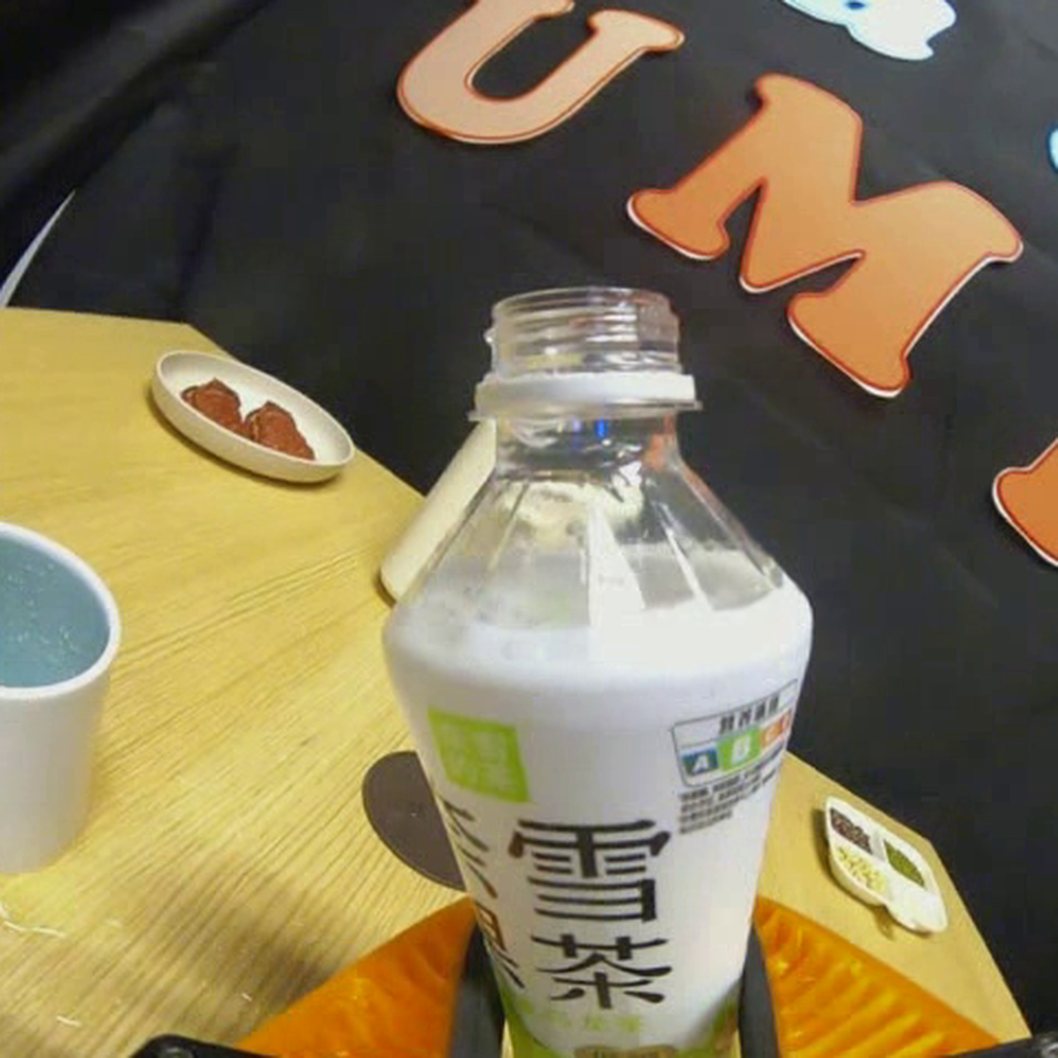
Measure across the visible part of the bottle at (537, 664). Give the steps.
Actual span ≈ 5.2 cm
Opposite edges: (387, 632), (794, 719)
Span in pixels = √((794 - 387)² + (719 - 632)²) = 416 px
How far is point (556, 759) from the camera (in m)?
0.079
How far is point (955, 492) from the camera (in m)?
0.709
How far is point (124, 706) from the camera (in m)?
0.269
